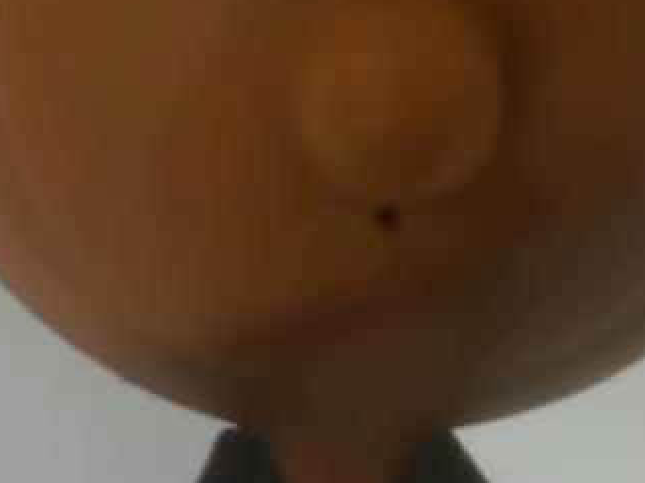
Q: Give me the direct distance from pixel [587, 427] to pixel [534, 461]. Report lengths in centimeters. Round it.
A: About 3 cm.
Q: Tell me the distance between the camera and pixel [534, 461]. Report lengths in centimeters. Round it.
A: About 34 cm.
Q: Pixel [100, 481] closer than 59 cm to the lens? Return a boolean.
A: True
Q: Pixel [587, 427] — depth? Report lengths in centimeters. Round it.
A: About 31 cm.
